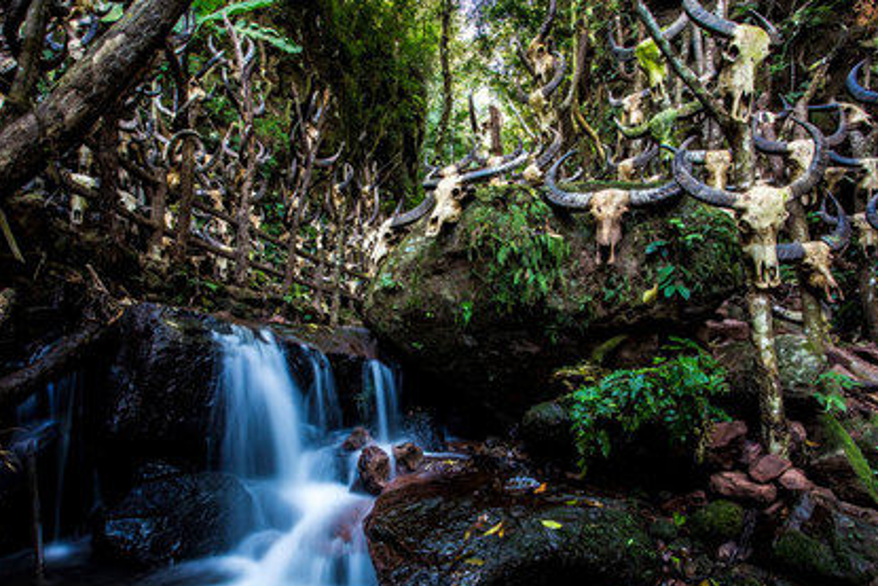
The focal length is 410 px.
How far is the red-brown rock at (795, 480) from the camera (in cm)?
362.9
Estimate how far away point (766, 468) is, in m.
3.775
